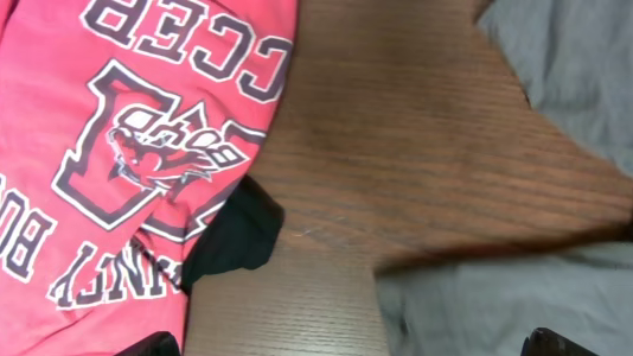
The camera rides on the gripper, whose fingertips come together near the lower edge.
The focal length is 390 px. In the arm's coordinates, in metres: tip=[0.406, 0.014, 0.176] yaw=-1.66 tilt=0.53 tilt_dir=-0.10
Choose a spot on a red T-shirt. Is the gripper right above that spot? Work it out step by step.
Red T-shirt: pixel (126, 88)
Where the gripper would land: (347, 280)
Gap right in the image ~ -0.150 m
Gap up in the image ~ 0.128 m
Image right, in the arm's axes = (cos(yaw), sin(yaw)) = (cos(-1.66), sin(-1.66)) = (-0.089, -0.996)
Image up, in the arm's axes = (-sin(yaw), cos(yaw)) = (0.996, -0.089)
Move = gap right * image right + gap up * image up = -0.150 * (-0.089, -0.996) + 0.128 * (0.996, -0.089) = (0.141, 0.138) m
New position = tip + move = (0.406, 0.014) + (0.141, 0.138) = (0.547, 0.152) m
Length of the move = sqrt(0.141**2 + 0.138**2) = 0.197 m
Lined up (within 0.02 m)? 0.197 >= 0.02, so no
